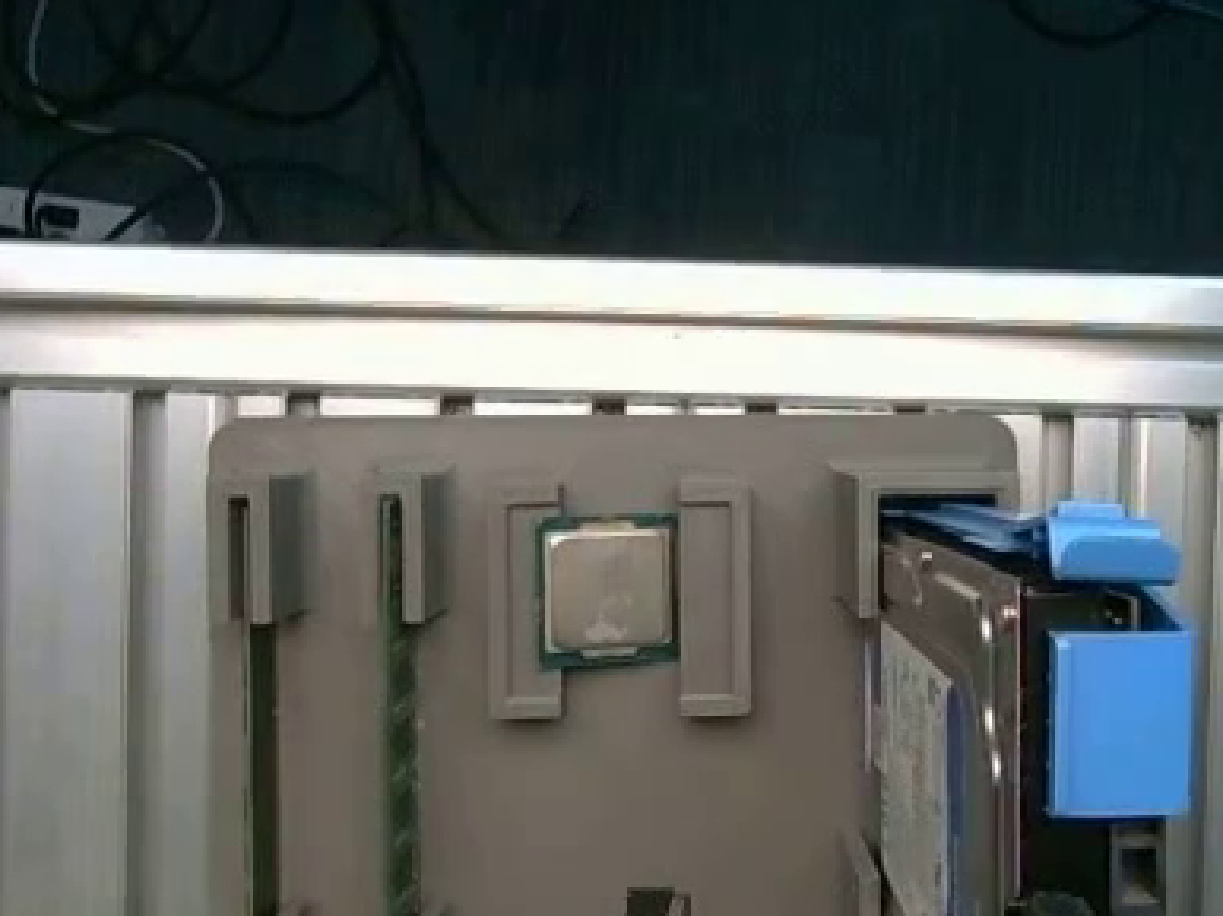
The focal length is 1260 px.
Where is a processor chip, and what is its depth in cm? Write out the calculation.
Location: (606, 568)
Edge pixels: (606, 518), (606, 664)
Size in pixels = 664 - 518 = 146 px
Physical size ≈ 3.7 cm
Depth = focal length · physical size / size in pixels = 1260 · 3.7 / 146 = 31.9 cm
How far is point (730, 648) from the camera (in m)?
0.316
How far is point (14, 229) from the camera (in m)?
1.102
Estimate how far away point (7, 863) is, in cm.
32.3
